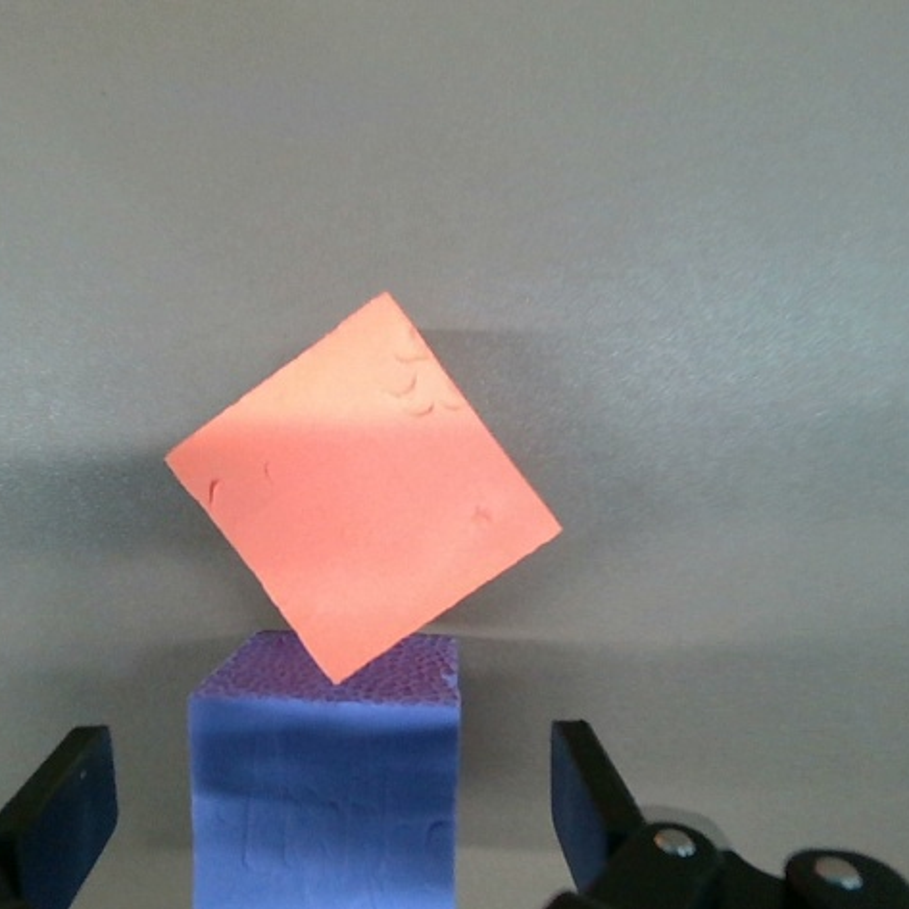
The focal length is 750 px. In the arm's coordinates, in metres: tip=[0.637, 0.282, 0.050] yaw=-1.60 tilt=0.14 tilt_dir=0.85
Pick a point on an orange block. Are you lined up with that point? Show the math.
Orange block: at (354, 479)
Going straight down, the gripper lands at: (334, 734)
Gap right in the picture: about 0.006 m
Gap up in the picture: about 0.056 m
Picture right, in the arm's axes = (cos(yaw), sin(yaw)) = (cos(-1.60), sin(-1.60)) = (-0.029, -1.000)
Picture up, in the arm's axes = (-sin(yaw), cos(yaw)) = (1.000, -0.029)
Move = gap right * picture right + gap up * picture up = 0.006 * (-0.029, -1.000) + 0.056 * (1.000, -0.029) = (0.056, -0.008) m
Goal = tip + move = (0.637, 0.282) + (0.056, -0.008) = (0.693, 0.274) m
Distance to move = sqrt(0.056^2 + (-0.008)^2) = 0.057 m
Lined up (within 0.02 m)? 0.057 >= 0.02, so no
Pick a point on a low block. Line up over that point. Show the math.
Low block: at (325, 783)
Going straight down, the gripper lands at: (334, 734)
Gap right in the picture: about -0.003 m
Gap up in the picture: about -0.011 m
Picture right, in the arm's axes = (cos(yaw), sin(yaw)) = (cos(-1.60), sin(-1.60)) = (-0.029, -1.000)
Picture up, in the arm's axes = (-sin(yaw), cos(yaw)) = (1.000, -0.029)
Move = gap right * picture right + gap up * picture up = -0.003 * (-0.029, -1.000) + (-0.011) * (1.000, -0.029) = (-0.011, 0.003) m
Goal = tip + move = (0.637, 0.282) + (-0.011, 0.003) = (0.626, 0.285) m
Distance to move = sqrt((-0.011)^2 + 0.003^2) = 0.011 m
Lined up already (within 0.02 m)? 0.011 < 0.02, so yes
